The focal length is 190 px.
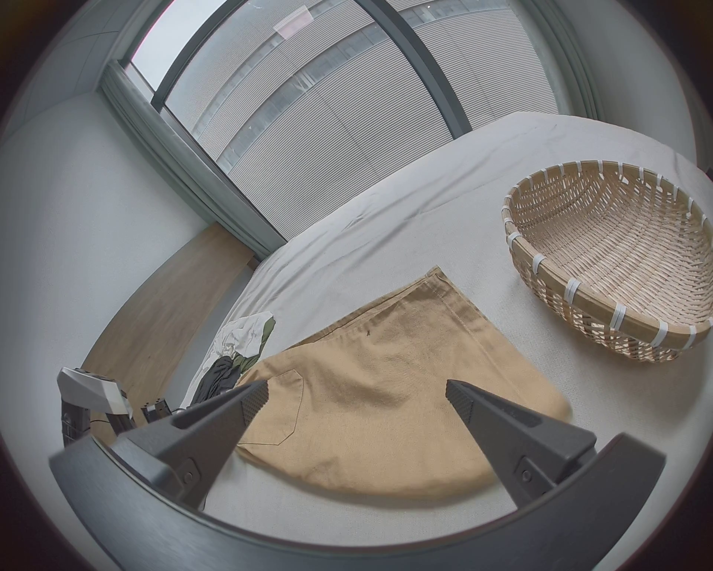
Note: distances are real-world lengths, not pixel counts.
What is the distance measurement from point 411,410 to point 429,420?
0.027 meters

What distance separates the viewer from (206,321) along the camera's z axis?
910mm

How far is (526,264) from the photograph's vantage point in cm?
12.5

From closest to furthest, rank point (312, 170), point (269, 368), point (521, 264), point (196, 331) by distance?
point (521, 264) → point (269, 368) → point (196, 331) → point (312, 170)

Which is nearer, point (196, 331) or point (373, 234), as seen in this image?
point (373, 234)

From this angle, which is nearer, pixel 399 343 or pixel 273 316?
pixel 399 343

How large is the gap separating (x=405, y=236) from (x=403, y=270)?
107mm

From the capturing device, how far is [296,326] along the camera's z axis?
44.1 cm

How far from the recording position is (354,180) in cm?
109.5

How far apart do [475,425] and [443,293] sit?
7.98 inches

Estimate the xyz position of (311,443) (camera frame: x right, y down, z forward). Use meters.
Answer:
(-0.052, 0.181, 0.181)

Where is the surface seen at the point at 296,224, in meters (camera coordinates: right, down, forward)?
(-0.431, -0.443, 1.306)

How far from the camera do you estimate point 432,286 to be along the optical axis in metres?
0.265

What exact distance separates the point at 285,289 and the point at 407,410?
563 millimetres

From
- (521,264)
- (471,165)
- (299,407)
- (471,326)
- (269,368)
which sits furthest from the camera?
(471,165)

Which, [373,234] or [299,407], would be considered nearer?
[299,407]

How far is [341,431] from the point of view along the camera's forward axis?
18.4 cm

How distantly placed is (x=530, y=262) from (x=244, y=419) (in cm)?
20.2

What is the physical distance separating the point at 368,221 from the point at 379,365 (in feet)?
1.603

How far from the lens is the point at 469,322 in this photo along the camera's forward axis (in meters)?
0.197

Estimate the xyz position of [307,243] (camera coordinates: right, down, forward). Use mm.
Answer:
(-236, -209, 905)

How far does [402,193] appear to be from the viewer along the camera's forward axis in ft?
1.983

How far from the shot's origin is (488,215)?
11.42 inches
